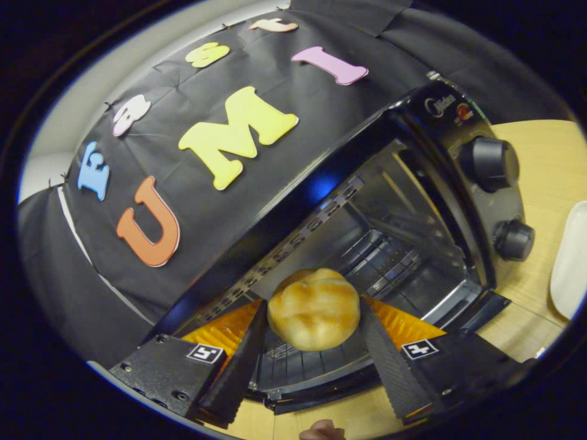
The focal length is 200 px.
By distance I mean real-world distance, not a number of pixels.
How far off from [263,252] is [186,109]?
2.604 ft

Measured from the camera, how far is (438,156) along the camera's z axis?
0.074 m

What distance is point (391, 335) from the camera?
0.076m

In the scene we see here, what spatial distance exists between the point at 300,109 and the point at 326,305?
24.99 inches

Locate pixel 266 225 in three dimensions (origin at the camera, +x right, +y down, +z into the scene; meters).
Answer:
(-0.013, 0.003, 0.094)

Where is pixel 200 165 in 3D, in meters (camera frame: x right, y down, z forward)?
(-0.310, -0.206, 0.579)

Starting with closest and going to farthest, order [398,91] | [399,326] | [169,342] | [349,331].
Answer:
[169,342] → [399,326] → [349,331] → [398,91]

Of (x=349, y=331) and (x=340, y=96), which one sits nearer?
(x=349, y=331)

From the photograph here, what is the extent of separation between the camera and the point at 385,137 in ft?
0.265

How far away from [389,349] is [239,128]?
0.685 metres

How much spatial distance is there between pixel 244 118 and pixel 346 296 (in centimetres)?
65.6

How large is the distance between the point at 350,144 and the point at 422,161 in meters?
0.042

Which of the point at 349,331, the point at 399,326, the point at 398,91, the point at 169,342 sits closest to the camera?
the point at 169,342

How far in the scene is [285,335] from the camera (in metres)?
0.107

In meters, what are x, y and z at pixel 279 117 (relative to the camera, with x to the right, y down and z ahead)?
(-0.052, -0.376, 0.551)

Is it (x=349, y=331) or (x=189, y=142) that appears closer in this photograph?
(x=349, y=331)

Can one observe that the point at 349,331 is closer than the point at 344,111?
Yes

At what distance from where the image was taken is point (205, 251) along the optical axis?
0.596 metres

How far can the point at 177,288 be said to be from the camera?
60.6cm

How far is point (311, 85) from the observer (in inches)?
20.65

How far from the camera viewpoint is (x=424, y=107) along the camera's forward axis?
6.6 cm

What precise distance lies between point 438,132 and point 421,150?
0.050 feet

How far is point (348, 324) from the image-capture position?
0.344ft
